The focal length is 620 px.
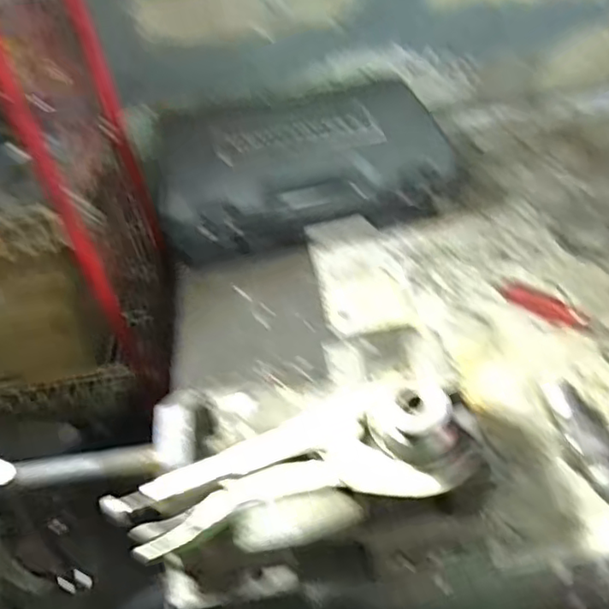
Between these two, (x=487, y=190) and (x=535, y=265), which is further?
(x=487, y=190)

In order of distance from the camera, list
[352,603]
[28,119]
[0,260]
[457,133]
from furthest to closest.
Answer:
[457,133] → [0,260] → [28,119] → [352,603]

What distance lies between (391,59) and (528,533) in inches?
28.08

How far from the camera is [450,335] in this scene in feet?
2.197

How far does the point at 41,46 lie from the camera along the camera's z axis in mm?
718

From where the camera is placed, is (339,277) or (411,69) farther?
(411,69)

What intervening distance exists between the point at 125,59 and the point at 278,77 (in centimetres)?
22.5

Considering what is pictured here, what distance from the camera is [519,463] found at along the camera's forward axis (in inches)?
21.87

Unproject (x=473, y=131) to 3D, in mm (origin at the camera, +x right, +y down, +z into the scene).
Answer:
(254, -261, 933)

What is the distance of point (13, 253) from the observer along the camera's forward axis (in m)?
0.695

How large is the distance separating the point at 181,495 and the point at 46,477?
0.430ft

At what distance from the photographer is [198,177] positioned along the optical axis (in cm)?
76.8

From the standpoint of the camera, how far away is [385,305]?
0.701 m

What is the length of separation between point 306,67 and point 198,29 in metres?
0.168

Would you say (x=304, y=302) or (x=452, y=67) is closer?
(x=304, y=302)

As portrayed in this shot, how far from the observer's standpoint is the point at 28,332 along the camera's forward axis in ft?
2.724

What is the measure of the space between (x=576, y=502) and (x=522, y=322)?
0.686 ft

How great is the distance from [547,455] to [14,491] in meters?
0.456

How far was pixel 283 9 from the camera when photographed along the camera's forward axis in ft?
2.899

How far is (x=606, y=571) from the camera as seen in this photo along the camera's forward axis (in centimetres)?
49.7

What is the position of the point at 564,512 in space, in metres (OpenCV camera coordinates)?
(0.219, 0.176, 0.522)

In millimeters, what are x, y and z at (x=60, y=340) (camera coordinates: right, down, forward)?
(-335, 50, 850)

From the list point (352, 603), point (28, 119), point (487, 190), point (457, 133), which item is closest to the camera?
point (352, 603)
